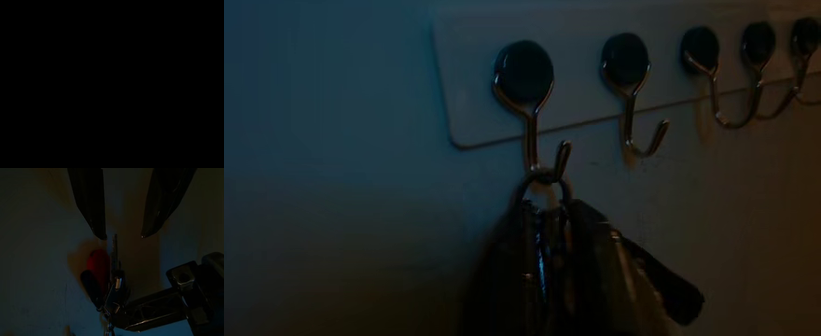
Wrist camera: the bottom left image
Can you tell if the spot at (x=41, y=329) is more than 3 inches away from the camera?
Answer: yes
How far is the spot at (x=70, y=175) from where the picture was taken?
Answer: 2.7 inches
distance from camera to the spot at (x=153, y=219)?
Answer: 3.4 inches
How far into the scene is the spot at (x=160, y=318), counting from the camera?
Answer: 4.4 inches
I want to know how far the spot at (x=124, y=315) is from the camera.
Answer: 4.8 inches
How far away does the spot at (x=72, y=258) sit from the point where this was shot?
Answer: 5.6 inches
Length of the straight line joining the spot at (x=70, y=175) and the spot at (x=72, y=258)?
Answer: 3.5 inches
Can you tell how far the spot at (x=111, y=318) is from the camera?
Answer: 5.0 inches
